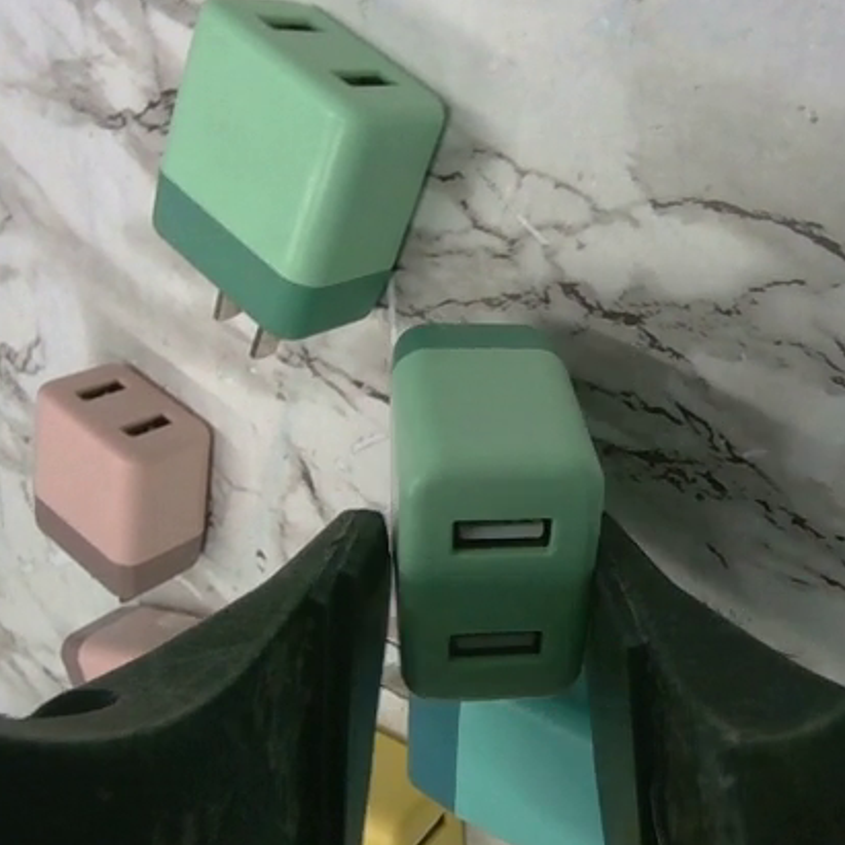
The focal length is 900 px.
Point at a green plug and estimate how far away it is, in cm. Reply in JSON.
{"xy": [498, 473], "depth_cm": 11.5}
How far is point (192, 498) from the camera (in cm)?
22.5
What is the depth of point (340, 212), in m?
0.143
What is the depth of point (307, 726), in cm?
9.0
